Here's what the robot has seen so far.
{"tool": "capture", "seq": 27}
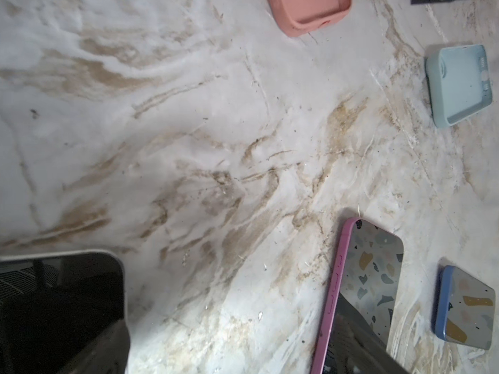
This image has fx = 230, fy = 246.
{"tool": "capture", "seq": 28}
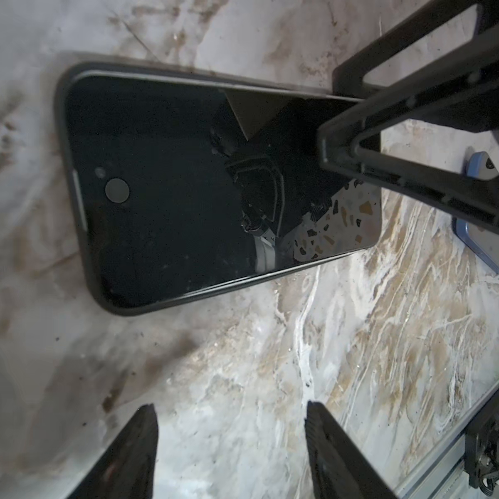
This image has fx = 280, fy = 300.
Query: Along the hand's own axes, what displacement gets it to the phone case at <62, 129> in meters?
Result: 0.051 meters to the left, 0.083 meters up and 0.034 meters forward
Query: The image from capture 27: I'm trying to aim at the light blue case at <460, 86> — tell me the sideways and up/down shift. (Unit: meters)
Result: 0.273 meters to the right and 0.076 meters up
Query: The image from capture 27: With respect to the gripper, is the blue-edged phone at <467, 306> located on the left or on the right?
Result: right
